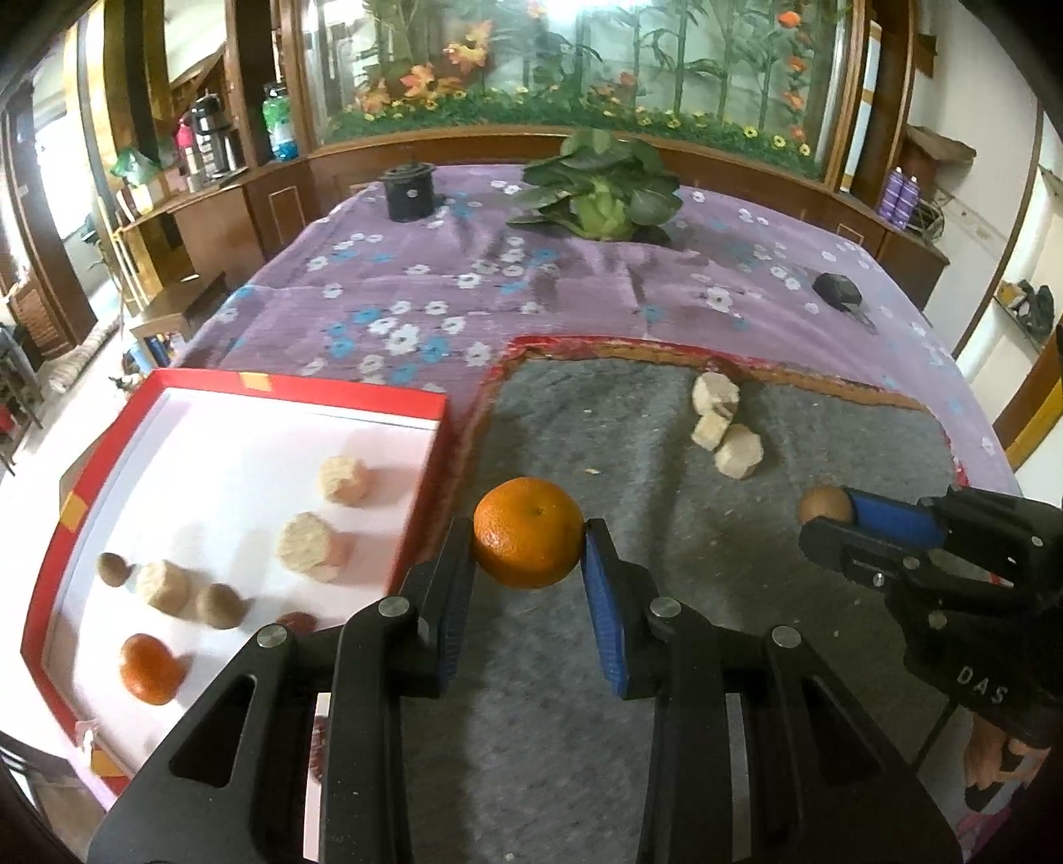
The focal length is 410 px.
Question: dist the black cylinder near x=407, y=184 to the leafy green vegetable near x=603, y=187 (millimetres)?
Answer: 225

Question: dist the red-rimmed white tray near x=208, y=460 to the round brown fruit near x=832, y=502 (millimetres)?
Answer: 327

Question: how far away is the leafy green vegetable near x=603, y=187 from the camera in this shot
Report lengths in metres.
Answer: 0.334

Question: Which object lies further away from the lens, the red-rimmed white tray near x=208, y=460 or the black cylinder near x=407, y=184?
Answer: black cylinder

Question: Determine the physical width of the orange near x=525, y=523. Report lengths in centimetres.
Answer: 3.0

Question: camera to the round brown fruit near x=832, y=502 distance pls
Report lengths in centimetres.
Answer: 12.5

